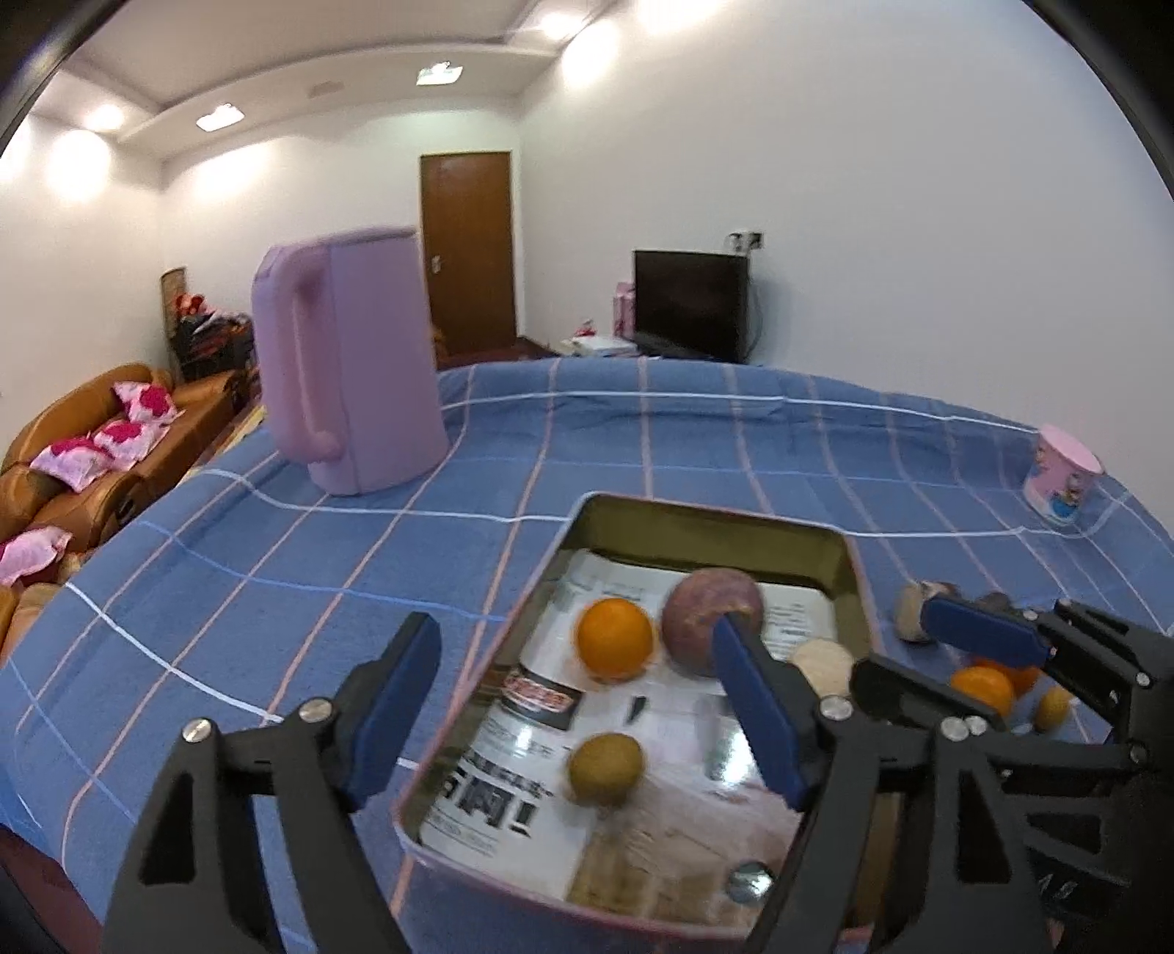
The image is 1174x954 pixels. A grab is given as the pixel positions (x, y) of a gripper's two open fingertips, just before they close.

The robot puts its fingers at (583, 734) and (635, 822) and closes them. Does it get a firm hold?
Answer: Yes

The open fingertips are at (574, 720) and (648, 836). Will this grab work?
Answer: Yes

